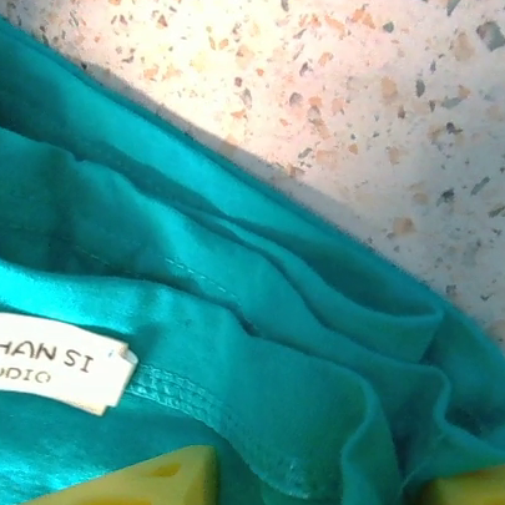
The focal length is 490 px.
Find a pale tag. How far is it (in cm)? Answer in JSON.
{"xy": [16, 352], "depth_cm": 9.1}
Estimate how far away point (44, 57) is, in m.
0.099
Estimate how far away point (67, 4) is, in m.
0.099
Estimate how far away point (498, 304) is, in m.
0.082
